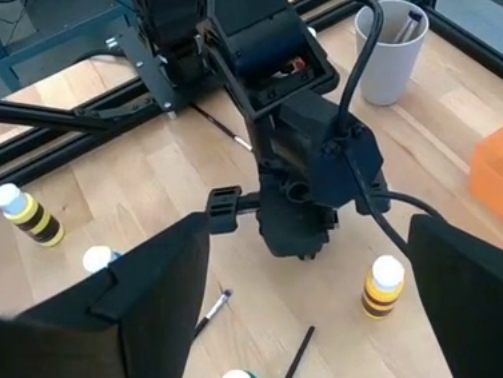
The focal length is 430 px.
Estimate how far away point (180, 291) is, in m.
0.083
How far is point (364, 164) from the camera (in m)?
0.309
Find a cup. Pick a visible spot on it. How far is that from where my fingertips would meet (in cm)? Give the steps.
Where the fingertips would meet: pixel (314, 232), depth ≈ 10.9 cm
Cup: pixel (386, 79), depth ≈ 55.4 cm
Forward = object depth - fingertip depth = 55.4 - 10.9 = 44.5 cm
Right of the fingertips ≈ 13.5 cm
Down from the fingertips ≈ -11.9 cm
Distance = sqrt(forward^2 + right^2 + down^2) = sqrt(44.5^2 + 13.5^2 + (-11.9)^2) = 48.0 cm
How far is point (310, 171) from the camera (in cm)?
29.7
